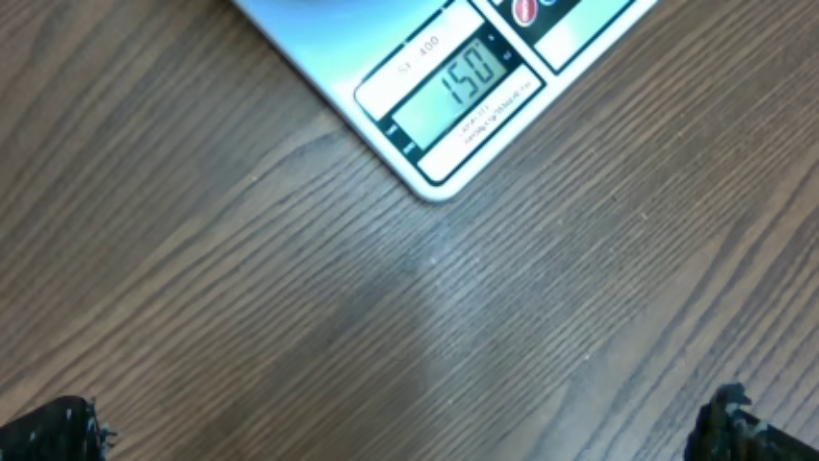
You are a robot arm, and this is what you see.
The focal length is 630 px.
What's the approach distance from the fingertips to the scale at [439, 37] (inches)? Estimated 8.0 in.
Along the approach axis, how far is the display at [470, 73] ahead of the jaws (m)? About 0.197 m, forward only.
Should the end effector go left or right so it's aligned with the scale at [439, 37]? Easy: right.
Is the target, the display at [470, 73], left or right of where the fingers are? Should be right.
